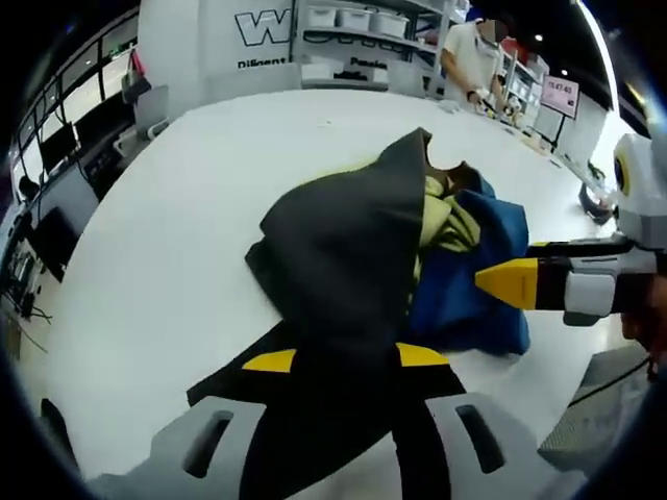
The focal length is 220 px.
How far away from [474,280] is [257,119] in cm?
53.0

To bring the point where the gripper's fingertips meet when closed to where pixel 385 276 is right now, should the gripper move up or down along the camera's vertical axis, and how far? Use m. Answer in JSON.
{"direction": "up", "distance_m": 0.036}

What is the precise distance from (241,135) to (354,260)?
1.234ft

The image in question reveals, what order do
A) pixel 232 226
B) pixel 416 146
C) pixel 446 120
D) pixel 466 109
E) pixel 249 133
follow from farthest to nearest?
pixel 466 109, pixel 446 120, pixel 249 133, pixel 232 226, pixel 416 146

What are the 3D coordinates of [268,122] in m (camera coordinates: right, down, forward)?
(-0.155, -0.282, 0.413)

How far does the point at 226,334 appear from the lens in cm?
12.7

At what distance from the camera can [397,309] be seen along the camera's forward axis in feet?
0.374

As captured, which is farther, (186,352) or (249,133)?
(249,133)

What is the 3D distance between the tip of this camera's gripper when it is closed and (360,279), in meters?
0.037

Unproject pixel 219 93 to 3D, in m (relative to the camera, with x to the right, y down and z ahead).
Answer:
(-0.546, -0.719, 0.713)

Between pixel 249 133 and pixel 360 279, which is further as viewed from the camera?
pixel 249 133

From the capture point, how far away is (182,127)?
44.9cm

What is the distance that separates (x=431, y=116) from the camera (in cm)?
62.1

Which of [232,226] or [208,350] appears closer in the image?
[208,350]

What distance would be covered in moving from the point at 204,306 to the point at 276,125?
0.396 metres

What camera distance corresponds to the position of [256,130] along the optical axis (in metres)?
0.374

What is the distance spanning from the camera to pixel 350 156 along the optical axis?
303 millimetres

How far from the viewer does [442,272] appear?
0.488ft

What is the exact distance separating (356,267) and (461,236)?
0.300 feet

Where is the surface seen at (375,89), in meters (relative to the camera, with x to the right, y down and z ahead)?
(0.428, -1.850, 2.029)

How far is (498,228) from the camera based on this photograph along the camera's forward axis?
0.130 metres

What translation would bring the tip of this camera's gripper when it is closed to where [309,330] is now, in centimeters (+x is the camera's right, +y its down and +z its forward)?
(-1.4, -0.5, -0.6)

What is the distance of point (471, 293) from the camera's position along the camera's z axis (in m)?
0.126

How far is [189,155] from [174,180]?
9.1 centimetres

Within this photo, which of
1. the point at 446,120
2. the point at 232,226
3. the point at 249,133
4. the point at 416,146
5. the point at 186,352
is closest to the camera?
the point at 186,352

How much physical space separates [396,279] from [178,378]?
15.7 centimetres

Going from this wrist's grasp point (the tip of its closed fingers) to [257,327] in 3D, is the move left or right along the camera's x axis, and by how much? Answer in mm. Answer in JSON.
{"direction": "left", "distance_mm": 51}
